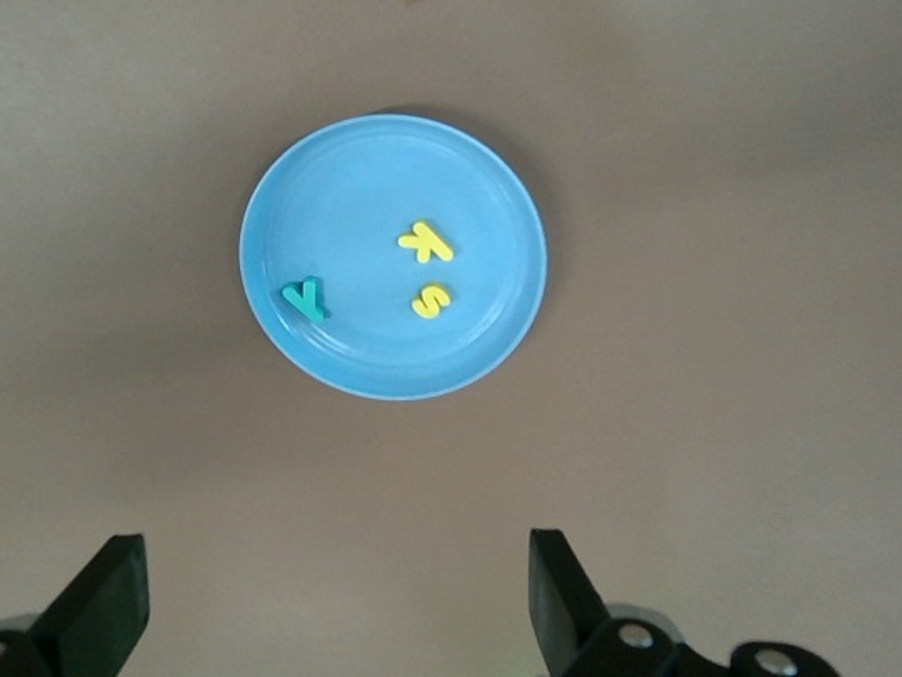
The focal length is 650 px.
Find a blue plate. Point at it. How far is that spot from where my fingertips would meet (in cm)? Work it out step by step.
Where the fingertips would meet: pixel (341, 543), depth: about 16.4 cm
Blue plate: pixel (340, 295), depth: about 45.4 cm
Forward = object depth - fingertip depth = 45.4 - 16.4 = 29.0 cm
Right of the fingertips: about -1.9 cm
Down from the fingertips: about -6.5 cm
Distance = sqrt(forward^2 + right^2 + down^2) = sqrt(29.0^2 + (-1.9)^2 + (-6.5)^2) = 29.8 cm
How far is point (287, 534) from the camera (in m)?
0.56
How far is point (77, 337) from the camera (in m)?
0.49
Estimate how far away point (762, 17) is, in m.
0.36
